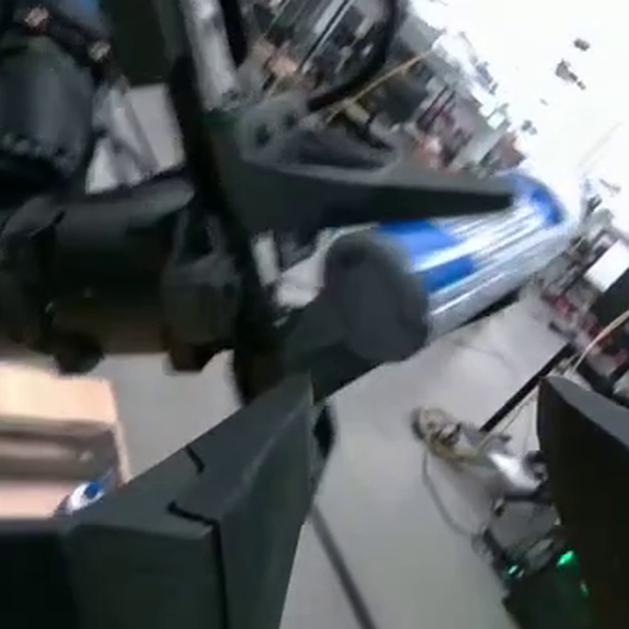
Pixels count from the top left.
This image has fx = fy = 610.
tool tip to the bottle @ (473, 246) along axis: 58mm
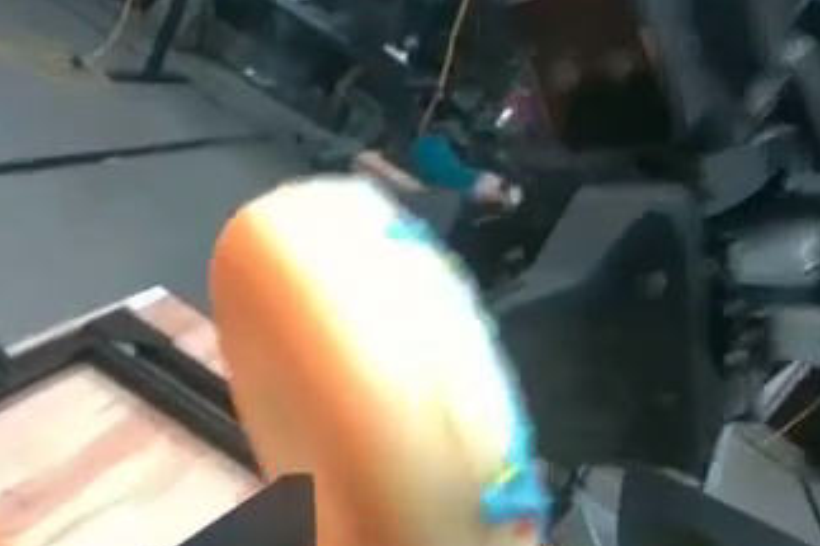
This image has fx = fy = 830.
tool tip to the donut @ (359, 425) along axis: 23mm
